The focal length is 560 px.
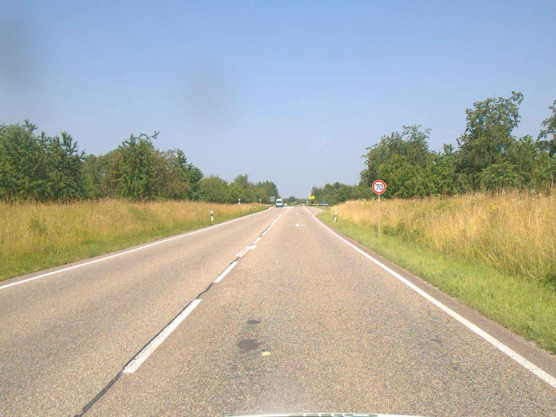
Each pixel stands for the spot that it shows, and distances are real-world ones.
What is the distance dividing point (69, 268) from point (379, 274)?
7.62m

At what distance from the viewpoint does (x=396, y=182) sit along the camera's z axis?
2862 inches

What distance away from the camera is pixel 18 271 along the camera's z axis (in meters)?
12.9

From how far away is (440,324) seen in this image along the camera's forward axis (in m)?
7.32

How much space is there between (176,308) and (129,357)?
2816 mm

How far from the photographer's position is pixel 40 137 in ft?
191

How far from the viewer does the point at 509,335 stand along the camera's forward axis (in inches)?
266

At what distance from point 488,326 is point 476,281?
3386mm

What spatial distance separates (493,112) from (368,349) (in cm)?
5107

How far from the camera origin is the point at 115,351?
20.1 feet

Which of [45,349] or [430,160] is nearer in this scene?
[45,349]

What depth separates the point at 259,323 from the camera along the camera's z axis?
296 inches

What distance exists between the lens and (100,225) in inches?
1013

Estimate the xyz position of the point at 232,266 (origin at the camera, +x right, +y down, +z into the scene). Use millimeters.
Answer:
(-1170, 1420, 14470)

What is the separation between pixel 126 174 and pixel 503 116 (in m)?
40.8

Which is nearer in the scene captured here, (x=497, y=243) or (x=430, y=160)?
(x=497, y=243)

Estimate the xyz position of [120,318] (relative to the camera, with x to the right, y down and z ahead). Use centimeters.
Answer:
(-218, 145, 789)

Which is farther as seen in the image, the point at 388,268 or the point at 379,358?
the point at 388,268

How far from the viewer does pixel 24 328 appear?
7.19 metres

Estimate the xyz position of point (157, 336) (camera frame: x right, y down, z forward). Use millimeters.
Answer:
(-1437, 1457, 6797)

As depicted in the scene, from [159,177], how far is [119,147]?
6.47 m

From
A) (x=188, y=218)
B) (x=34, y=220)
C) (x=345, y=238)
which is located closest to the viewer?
(x=34, y=220)

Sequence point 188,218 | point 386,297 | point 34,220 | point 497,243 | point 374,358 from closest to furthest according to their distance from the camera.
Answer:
1. point 374,358
2. point 386,297
3. point 497,243
4. point 34,220
5. point 188,218
